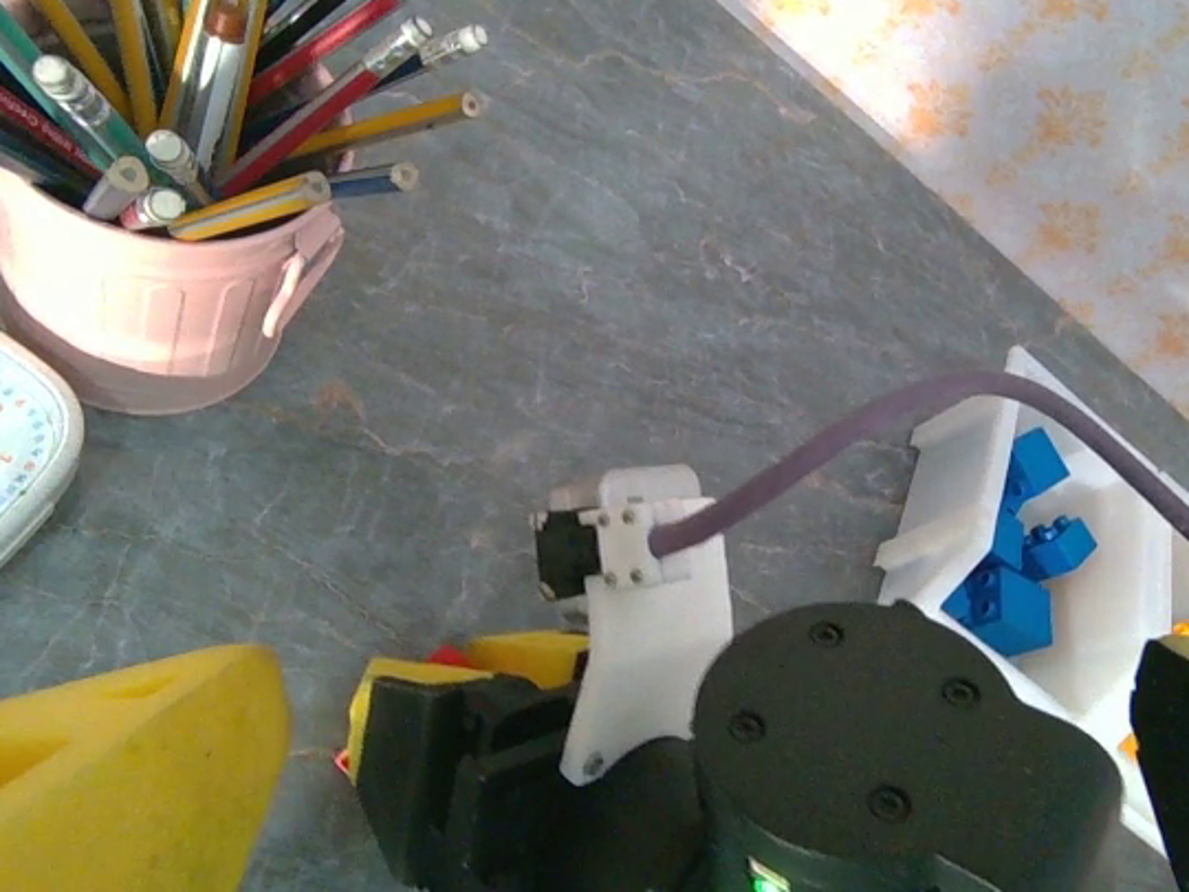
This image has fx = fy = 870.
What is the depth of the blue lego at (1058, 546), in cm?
48.9
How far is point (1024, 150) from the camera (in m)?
0.657
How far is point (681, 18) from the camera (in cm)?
59.7
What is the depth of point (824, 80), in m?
0.665
